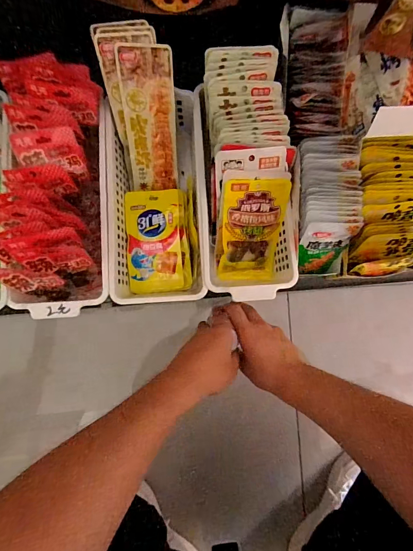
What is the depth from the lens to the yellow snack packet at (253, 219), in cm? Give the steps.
Edges: (258, 172), (244, 281)
Real span across the line of sight: about 15.7 cm
Span in the image = sqrt((258 - 244)^2 + (281 - 172)^2) = 110 px
Focal length: about 320 px
Depth = focal length * real span / span in the image = 320 * 15.7 / 110 = 45.7 cm
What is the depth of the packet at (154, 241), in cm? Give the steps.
Edges: (153, 191), (156, 294)
Real span across the line of sight: about 15.0 cm
Span in the image = sqrt((156 - 153)^2 + (294 - 191)^2) = 103 px
Depth = focal length * real span / span in the image = 320 * 15.0 / 103 = 46.6 cm
